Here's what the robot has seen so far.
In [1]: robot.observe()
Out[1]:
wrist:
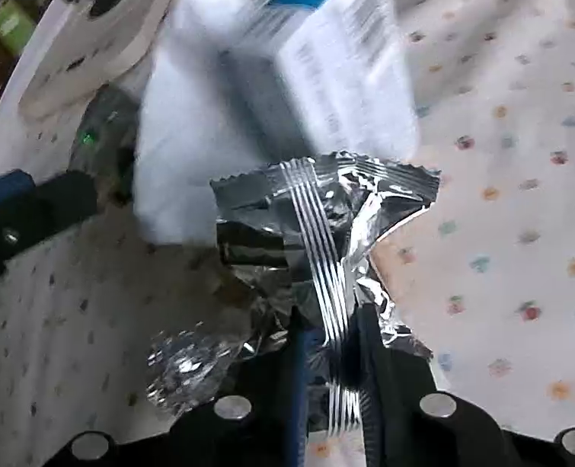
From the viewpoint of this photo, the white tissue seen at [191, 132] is 16.3cm away.
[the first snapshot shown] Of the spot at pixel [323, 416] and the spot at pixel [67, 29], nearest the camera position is the spot at pixel [323, 416].
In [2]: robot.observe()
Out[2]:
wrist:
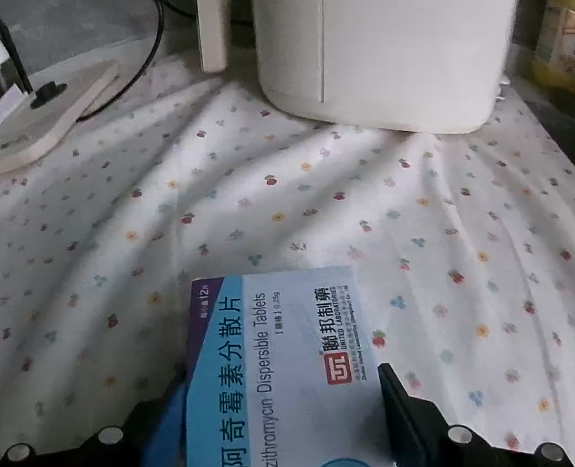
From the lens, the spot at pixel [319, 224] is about 18.3cm away.
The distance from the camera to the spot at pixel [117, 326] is 15.0cm.
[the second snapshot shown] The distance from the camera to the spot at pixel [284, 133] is 24.9cm.
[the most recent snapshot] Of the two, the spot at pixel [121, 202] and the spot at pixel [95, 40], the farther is the spot at pixel [95, 40].
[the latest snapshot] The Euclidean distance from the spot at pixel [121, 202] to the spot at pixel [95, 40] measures 35.8cm.
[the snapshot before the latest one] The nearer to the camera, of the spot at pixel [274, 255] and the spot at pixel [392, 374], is the spot at pixel [392, 374].
